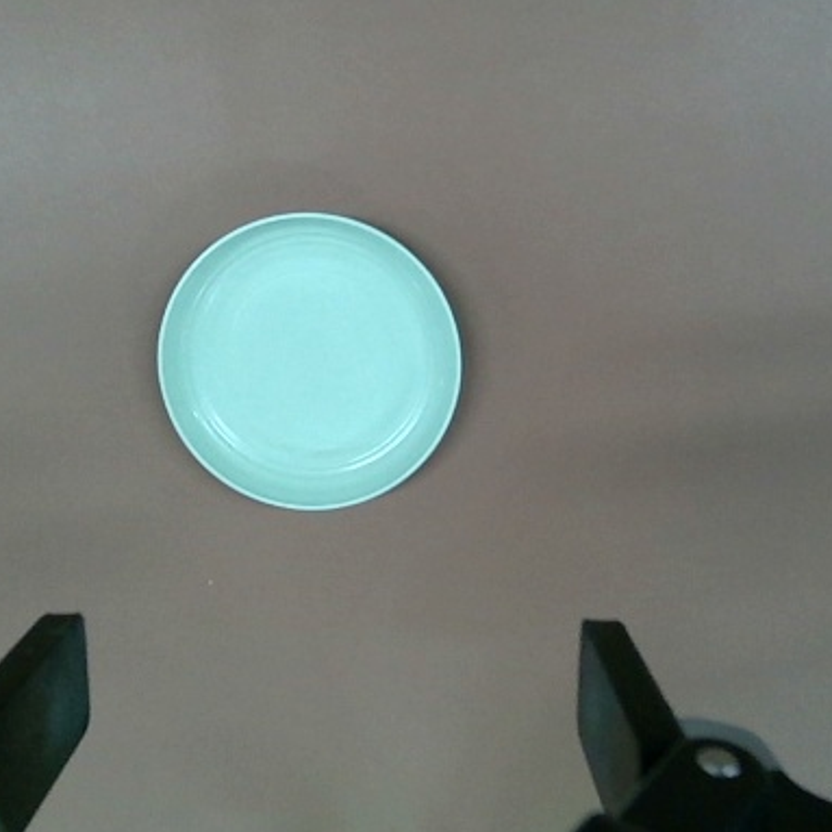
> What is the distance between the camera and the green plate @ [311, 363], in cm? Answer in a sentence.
The depth is 56.9cm.
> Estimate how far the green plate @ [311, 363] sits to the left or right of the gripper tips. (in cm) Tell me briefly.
4.3cm left to line up with the green plate @ [311, 363].
